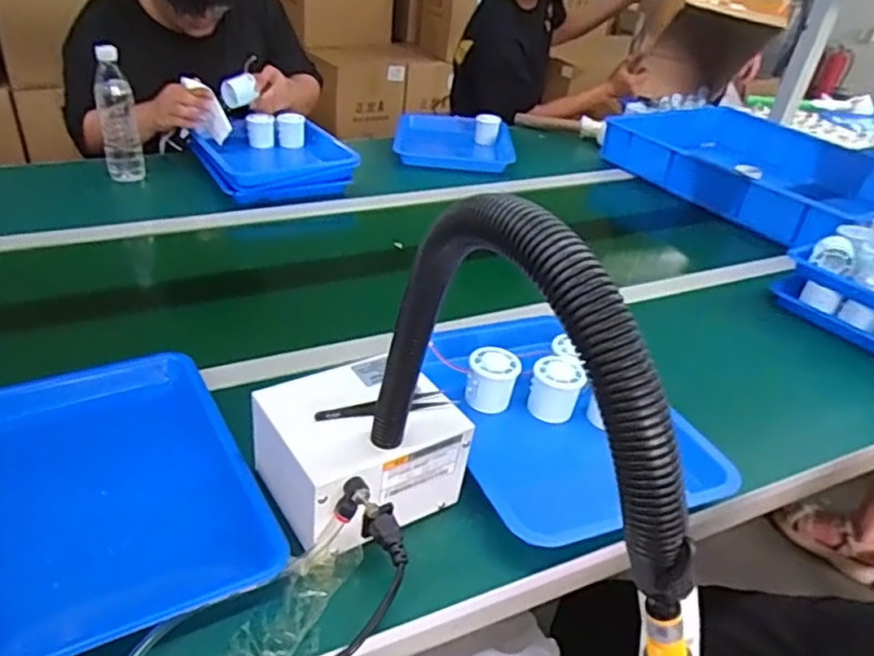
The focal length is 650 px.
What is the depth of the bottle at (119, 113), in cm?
116.0
